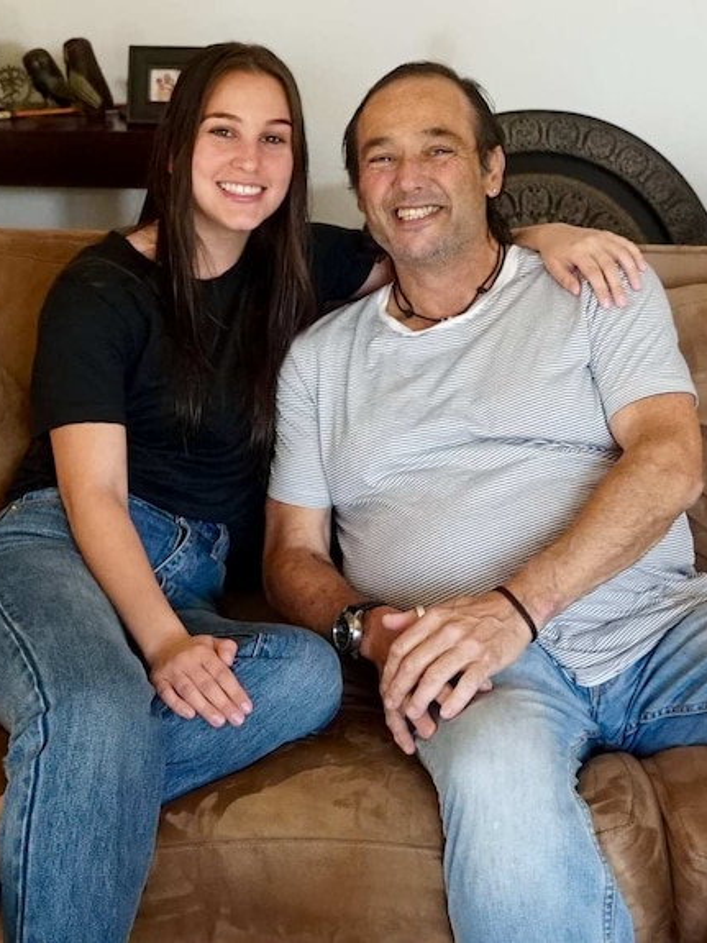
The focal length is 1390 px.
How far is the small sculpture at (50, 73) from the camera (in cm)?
317.2
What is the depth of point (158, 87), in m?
3.148
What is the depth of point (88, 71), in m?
3.170
